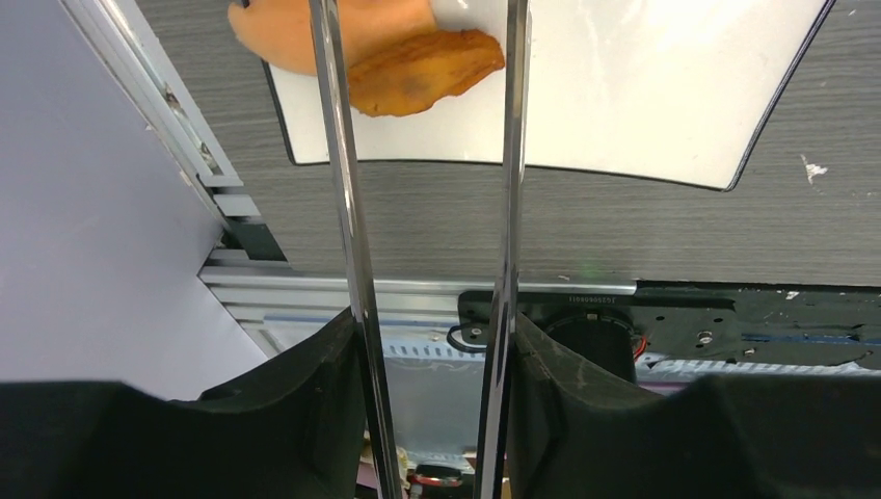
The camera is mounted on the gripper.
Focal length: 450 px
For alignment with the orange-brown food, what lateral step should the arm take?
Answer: Left by 0.7 cm
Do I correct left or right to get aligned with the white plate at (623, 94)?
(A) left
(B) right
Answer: B
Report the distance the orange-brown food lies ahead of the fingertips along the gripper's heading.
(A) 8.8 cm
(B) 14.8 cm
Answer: A
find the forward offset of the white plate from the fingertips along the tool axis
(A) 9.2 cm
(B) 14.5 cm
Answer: A
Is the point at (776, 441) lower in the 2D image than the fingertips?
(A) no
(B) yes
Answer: B
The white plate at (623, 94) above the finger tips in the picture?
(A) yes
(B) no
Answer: A
